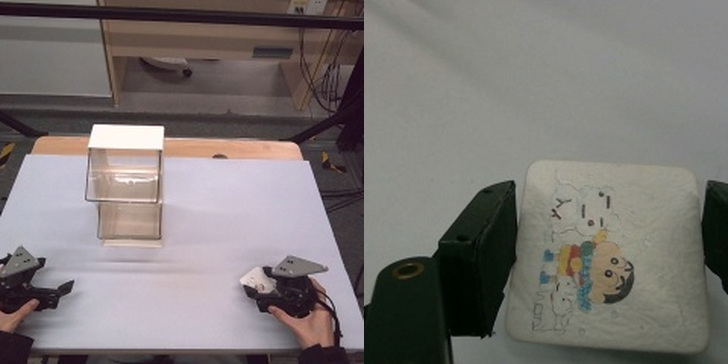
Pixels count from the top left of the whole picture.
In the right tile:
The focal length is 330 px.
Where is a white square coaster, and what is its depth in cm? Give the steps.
Location: (615, 226)
Endpoints: (517, 249), (703, 262)
Size in the image = √((703 − 517)² + (262 − 249)²) = 186 px
True size ≈ 5.0 cm
Distance from the camera = focal length × true size ÷ size in the image = 330 × 5.0 ÷ 186 = 8.9 cm
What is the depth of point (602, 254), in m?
0.087
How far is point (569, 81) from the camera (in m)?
0.174
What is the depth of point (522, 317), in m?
0.082
